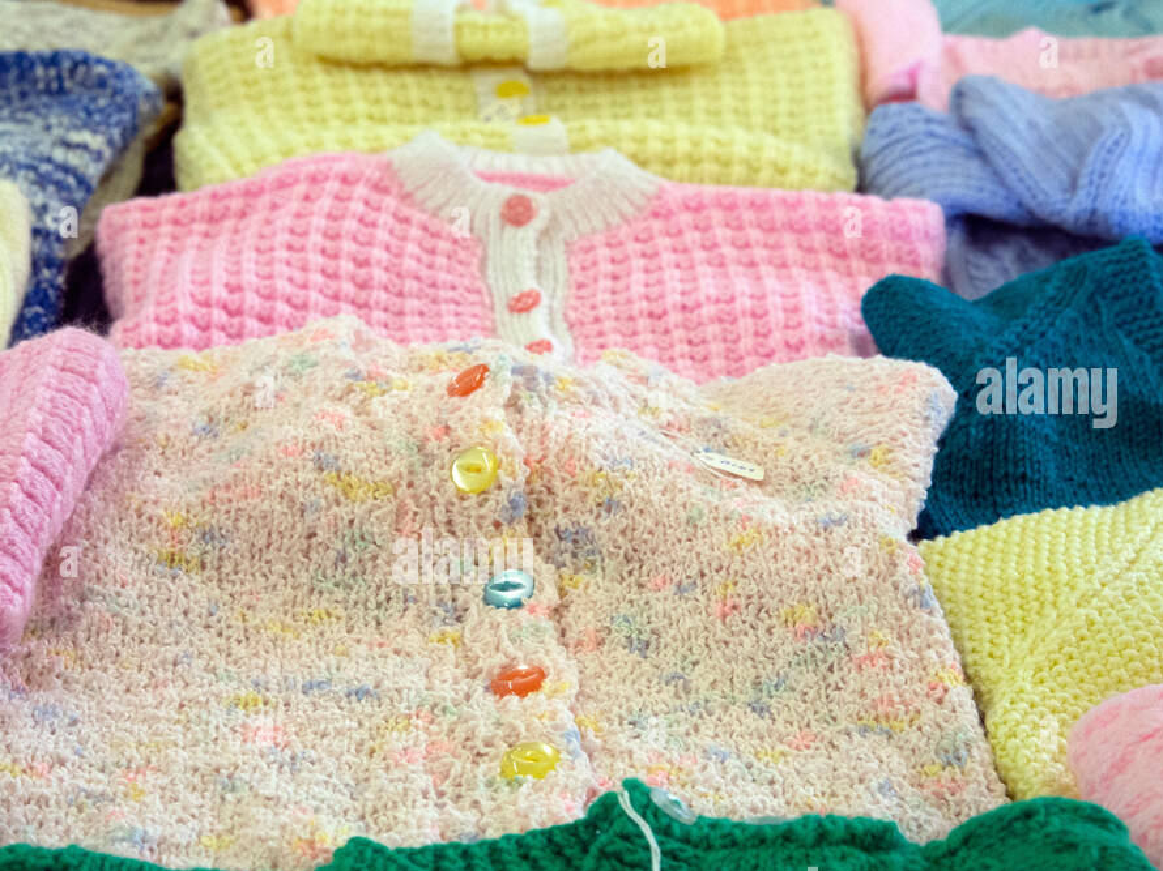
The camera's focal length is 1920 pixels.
Between the pink knitted cardigan @ (512, 255) and the pink speckled cardigan @ (388, 649), the distance is 20.5 centimetres.
At full length, the pink knitted cardigan @ (512, 255) measures close to 28.8 centimetres.
